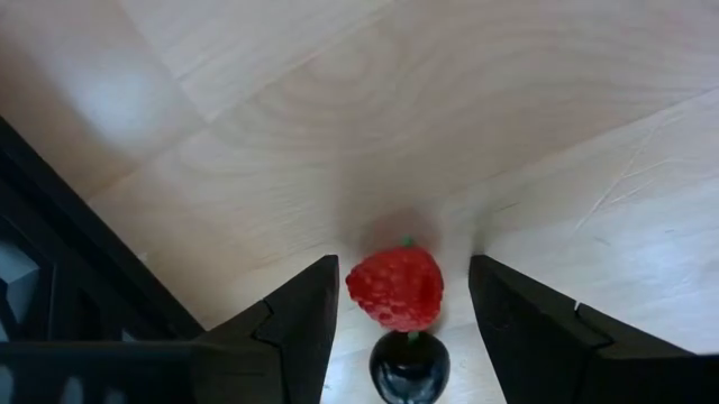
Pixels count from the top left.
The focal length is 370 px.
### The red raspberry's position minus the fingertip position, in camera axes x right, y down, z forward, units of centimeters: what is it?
(-0.1, 0.4, -0.9)

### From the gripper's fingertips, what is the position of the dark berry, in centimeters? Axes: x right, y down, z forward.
(0.5, 3.2, 0.5)

